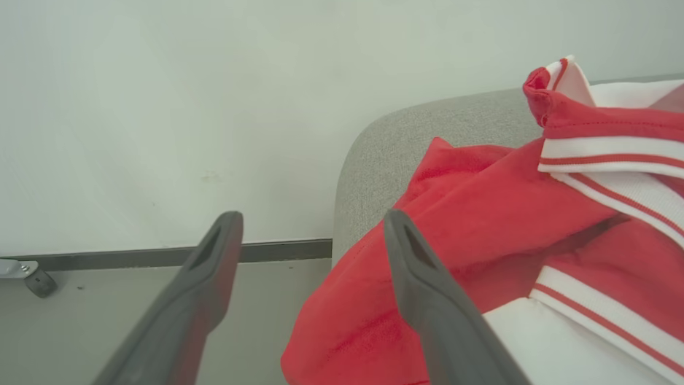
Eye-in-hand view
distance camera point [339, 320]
Point [339, 320] sits about 20.4cm away.
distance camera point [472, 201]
Point [472, 201] sits about 18.9cm away.
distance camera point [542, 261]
Point [542, 261] sits about 18.3cm away.
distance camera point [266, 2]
Point [266, 2] sits about 42.5cm away.
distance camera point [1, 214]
Point [1, 214] sits about 66.4cm away.
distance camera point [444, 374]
Point [444, 374] sits about 6.9cm away.
